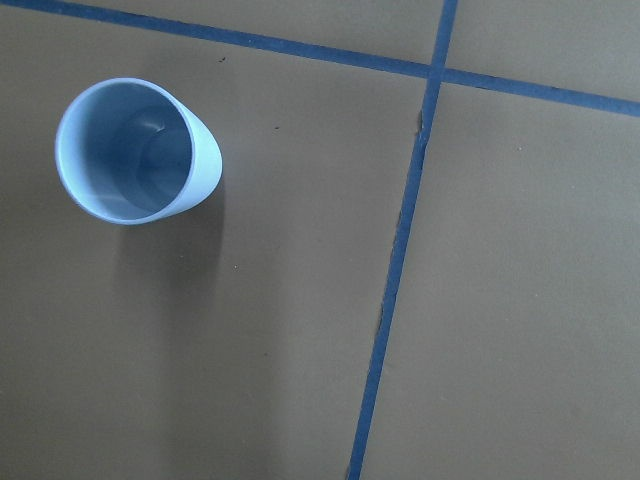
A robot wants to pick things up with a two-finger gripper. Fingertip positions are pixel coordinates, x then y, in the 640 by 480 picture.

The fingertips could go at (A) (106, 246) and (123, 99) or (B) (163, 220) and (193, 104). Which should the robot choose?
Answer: B

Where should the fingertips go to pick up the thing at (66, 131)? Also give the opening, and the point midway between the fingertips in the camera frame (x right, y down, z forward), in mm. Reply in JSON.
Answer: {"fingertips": [[174, 223], [196, 106]], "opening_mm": 90, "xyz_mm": [-103, -55, 350]}

